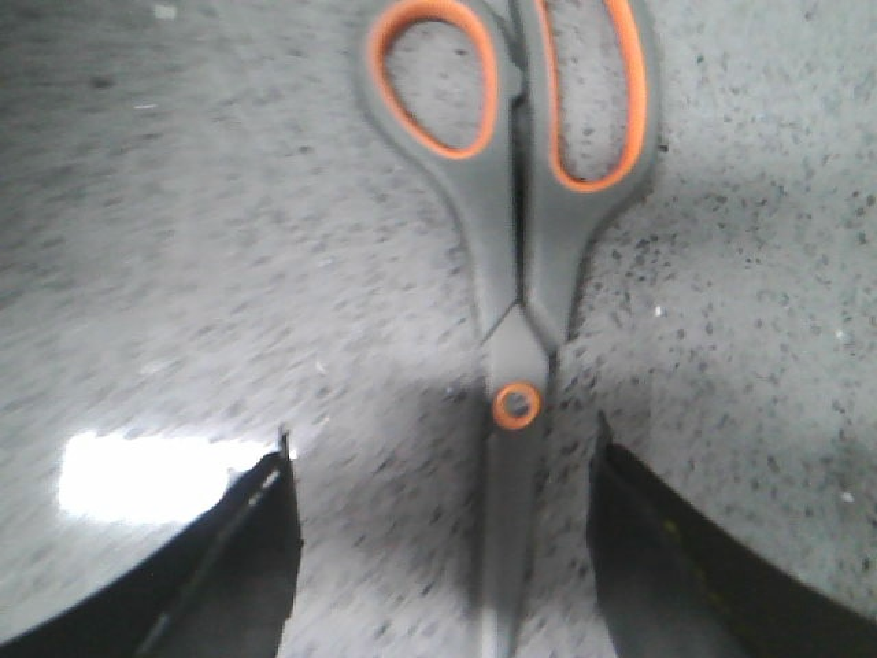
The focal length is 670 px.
> Determine whether the gripper is lined up with the scissors to a tolerance of 0.8 inches. (Y/N)
N
> Would moving the gripper 4 inches in its pointing direction leave it still before the scissors? (Y/N)
N
